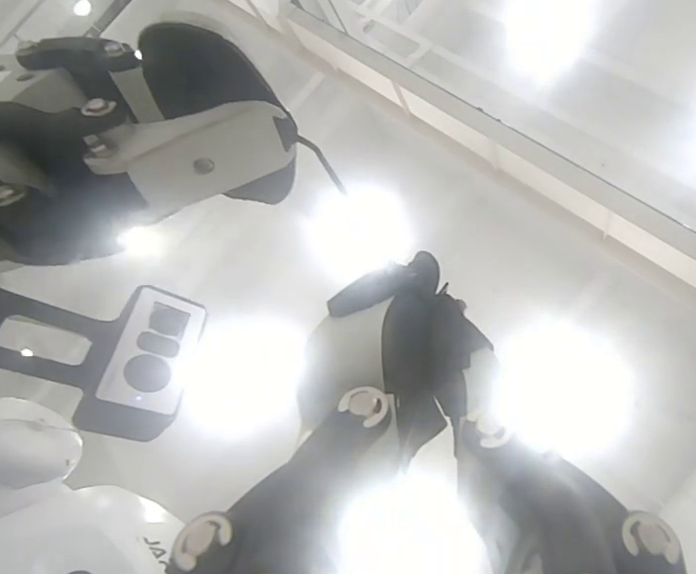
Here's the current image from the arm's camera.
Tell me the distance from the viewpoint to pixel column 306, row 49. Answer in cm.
Pixel column 306, row 49 sits about 557.3 centimeters away.
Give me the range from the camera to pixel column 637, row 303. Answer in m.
It's about 4.565 meters away.
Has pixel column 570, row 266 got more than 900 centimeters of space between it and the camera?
No
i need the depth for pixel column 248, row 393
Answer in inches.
177.2 inches from the camera.
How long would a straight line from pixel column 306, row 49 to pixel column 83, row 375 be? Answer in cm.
Somewhere around 605.5 centimeters.
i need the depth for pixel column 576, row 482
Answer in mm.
Approximately 77 millimeters.
